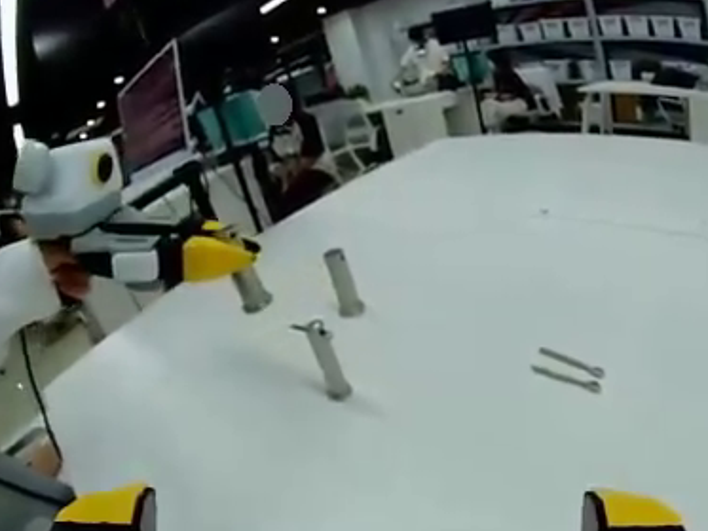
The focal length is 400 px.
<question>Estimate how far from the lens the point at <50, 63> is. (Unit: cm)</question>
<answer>323.4</answer>
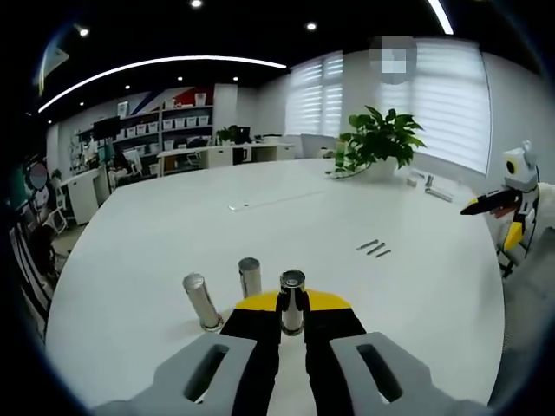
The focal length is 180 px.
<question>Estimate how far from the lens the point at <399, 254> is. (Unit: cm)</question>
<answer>27.4</answer>
